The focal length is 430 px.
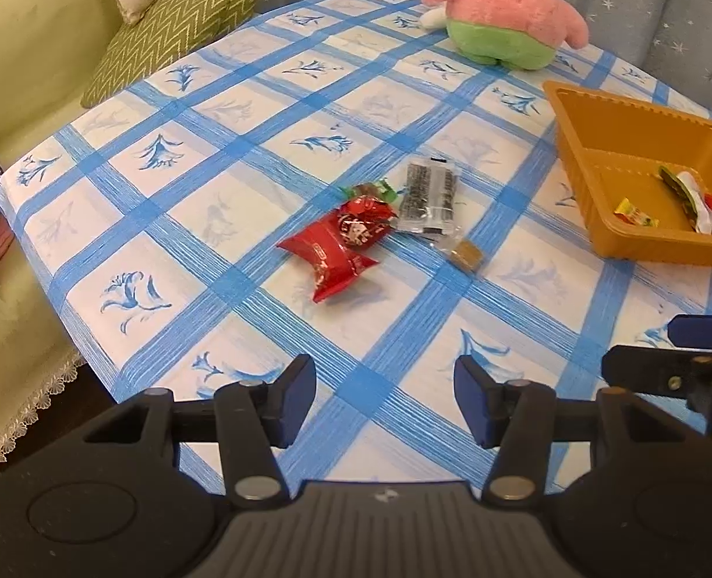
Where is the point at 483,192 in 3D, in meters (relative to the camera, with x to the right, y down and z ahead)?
(0.115, -0.087, 0.375)

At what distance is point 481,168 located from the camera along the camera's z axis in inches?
15.51

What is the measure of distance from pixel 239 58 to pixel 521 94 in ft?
1.211

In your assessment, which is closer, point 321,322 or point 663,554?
point 663,554

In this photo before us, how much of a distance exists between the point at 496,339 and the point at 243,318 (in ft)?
0.572

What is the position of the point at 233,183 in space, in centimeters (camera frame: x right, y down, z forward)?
(-10.9, -9.2, 36.4)

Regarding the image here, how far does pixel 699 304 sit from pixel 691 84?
618mm

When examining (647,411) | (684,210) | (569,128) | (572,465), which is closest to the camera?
(647,411)

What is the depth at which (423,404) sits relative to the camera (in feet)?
0.858

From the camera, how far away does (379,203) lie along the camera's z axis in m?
0.326

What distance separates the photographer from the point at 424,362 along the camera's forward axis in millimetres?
278

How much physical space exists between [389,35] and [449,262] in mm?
414

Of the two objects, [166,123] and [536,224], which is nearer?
[536,224]

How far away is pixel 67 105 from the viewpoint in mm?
970

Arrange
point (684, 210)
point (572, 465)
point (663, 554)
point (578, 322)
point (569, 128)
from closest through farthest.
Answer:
1. point (663, 554)
2. point (572, 465)
3. point (578, 322)
4. point (569, 128)
5. point (684, 210)

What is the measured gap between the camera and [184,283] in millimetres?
303

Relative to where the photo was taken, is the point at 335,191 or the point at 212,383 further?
the point at 335,191

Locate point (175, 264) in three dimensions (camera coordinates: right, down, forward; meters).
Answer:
(-0.139, -0.017, 0.313)

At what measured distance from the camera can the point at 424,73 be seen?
1.602 ft

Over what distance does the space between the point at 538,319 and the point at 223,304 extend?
0.227m

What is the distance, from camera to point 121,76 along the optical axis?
0.877 metres

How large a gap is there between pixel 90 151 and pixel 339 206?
0.284m

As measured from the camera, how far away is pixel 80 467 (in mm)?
60
